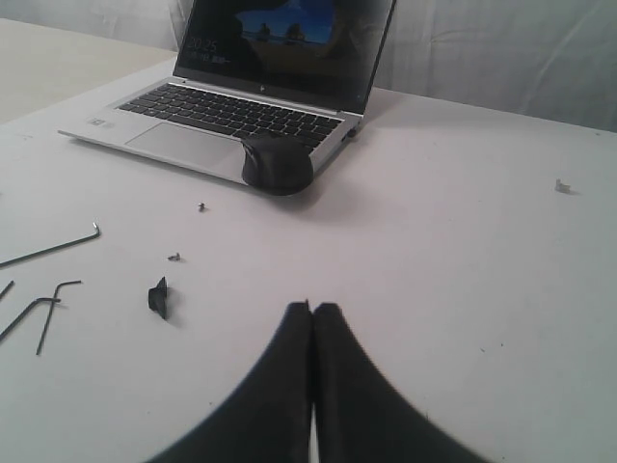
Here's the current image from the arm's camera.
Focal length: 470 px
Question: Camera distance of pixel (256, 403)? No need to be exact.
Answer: 74 mm

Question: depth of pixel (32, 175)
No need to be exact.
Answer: 487 mm

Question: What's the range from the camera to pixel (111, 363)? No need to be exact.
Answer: 301 mm

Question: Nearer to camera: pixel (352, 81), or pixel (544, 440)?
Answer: Pixel (544, 440)

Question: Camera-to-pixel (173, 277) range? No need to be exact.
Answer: 368 mm

